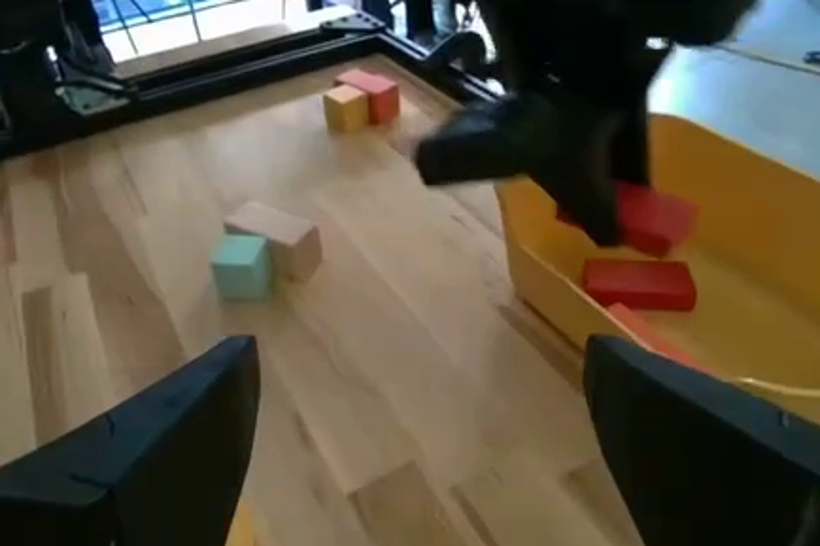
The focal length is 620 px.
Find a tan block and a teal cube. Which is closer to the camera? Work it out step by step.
Tan block: pixel (344, 101), depth ≈ 55.1 cm
Teal cube: pixel (242, 255), depth ≈ 38.8 cm
Compare the depths: 38.8 < 55.1
Answer: teal cube
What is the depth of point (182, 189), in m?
0.514
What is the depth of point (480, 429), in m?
0.314
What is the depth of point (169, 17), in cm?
325.6
